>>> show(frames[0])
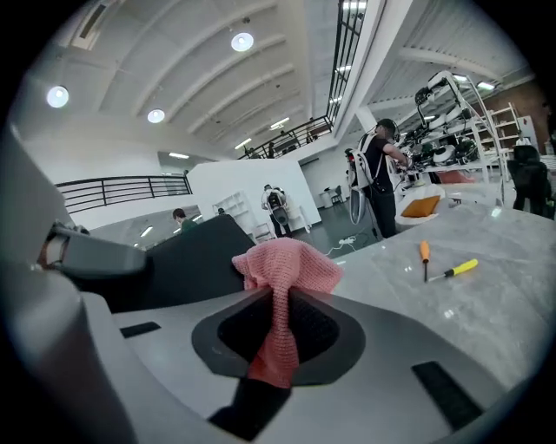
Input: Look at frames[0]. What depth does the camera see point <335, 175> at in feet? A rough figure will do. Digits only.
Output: 18
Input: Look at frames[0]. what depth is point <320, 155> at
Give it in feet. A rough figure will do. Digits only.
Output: 17
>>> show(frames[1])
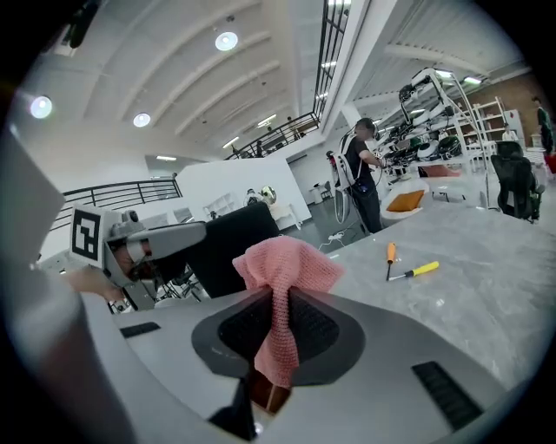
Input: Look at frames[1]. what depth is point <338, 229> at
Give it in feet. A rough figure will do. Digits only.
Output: 8
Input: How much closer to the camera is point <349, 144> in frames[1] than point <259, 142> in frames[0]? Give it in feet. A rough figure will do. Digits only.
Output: 21
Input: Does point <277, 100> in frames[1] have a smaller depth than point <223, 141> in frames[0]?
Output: yes
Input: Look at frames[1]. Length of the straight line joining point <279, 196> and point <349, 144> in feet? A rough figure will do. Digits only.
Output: 9
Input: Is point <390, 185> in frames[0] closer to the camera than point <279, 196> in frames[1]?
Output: yes
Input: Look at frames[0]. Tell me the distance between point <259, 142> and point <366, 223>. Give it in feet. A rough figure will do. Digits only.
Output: 26
